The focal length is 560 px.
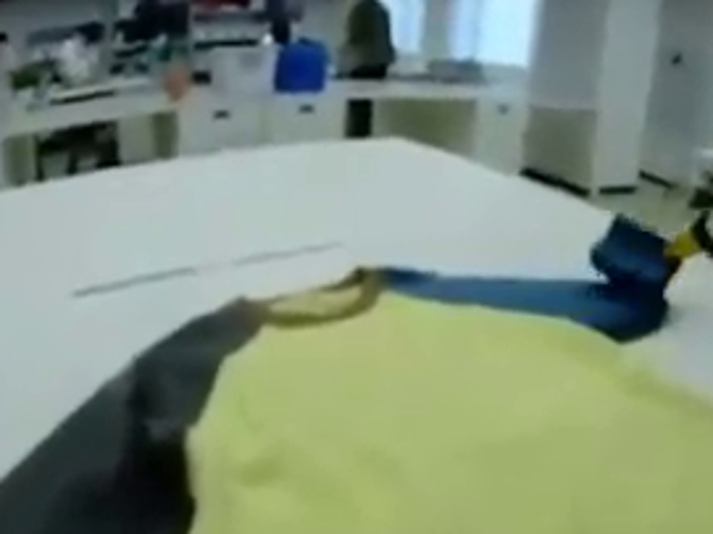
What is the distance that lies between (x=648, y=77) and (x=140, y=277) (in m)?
4.536

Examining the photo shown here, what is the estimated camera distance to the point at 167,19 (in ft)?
17.396

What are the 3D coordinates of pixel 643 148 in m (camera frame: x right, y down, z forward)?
(2.507, -1.134, 4.445)

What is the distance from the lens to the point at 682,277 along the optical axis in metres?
0.581

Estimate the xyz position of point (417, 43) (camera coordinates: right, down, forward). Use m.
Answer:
(0.617, -2.505, 5.849)

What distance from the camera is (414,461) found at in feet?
0.973

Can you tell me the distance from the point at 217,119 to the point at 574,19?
300.3 cm

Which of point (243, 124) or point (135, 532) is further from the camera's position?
point (243, 124)

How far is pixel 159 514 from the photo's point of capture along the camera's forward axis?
10.01 inches

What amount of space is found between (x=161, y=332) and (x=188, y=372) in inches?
2.91

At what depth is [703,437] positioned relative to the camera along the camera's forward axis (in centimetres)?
30.7

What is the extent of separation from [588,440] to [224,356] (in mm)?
258

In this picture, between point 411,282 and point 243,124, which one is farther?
point 243,124

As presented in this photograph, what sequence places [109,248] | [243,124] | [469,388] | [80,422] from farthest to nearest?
[243,124] → [109,248] → [469,388] → [80,422]

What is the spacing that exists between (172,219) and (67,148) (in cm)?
423.3

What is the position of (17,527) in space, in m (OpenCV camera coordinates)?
(-0.186, 0.129, 0.233)

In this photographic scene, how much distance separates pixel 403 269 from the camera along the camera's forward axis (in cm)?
53.5

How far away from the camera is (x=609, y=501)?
0.858 feet

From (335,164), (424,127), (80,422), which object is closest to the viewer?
(80,422)

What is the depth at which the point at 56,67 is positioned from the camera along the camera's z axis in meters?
4.763

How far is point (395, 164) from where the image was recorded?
105.9 cm

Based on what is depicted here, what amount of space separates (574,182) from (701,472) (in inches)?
166.70
